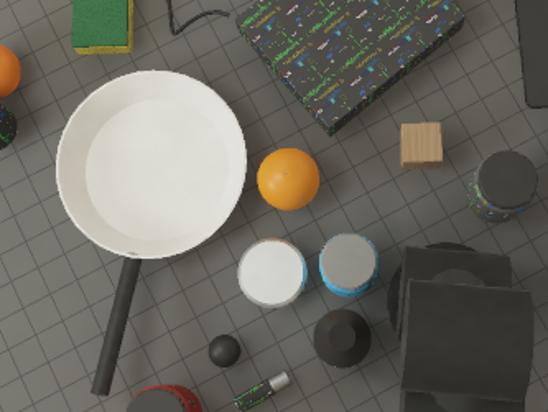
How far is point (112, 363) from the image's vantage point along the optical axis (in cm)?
121.7

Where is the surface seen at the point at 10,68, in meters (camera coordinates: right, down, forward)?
(-0.336, -0.175, 1.300)

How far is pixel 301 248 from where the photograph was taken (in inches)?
50.67

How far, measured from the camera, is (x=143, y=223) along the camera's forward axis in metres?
1.303

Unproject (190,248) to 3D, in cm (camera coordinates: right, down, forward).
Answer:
(-10.3, 5.1, 125.2)

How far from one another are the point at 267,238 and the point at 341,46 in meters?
0.260

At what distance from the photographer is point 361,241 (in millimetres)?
1185

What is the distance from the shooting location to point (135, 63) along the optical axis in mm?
1342

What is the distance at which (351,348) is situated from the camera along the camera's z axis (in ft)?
3.709

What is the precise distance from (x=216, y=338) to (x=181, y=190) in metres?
0.196

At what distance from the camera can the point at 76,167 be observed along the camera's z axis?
130.7 cm

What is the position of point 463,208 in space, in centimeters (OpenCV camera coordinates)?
(24.0, 0.3, 128.0)

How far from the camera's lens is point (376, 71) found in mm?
1265

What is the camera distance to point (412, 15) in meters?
1.273
